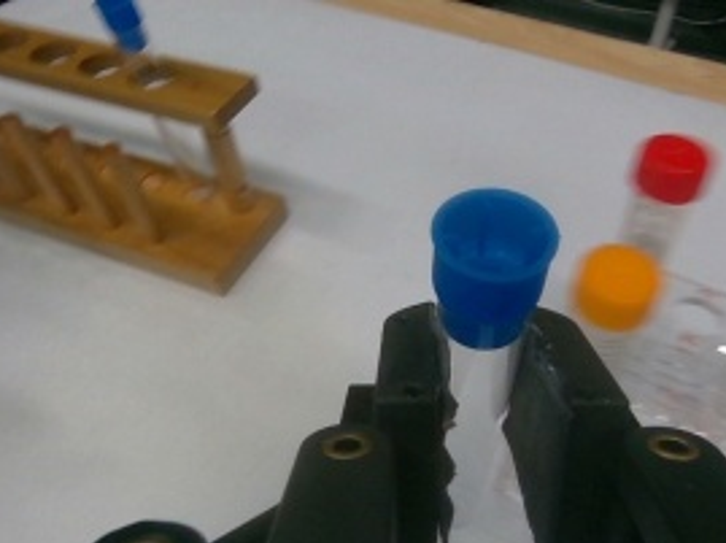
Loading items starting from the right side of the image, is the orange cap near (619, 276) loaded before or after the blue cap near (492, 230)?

Before.

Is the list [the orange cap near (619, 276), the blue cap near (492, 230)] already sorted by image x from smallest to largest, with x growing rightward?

No.

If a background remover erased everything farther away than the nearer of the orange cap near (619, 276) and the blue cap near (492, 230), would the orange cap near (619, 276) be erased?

Yes.

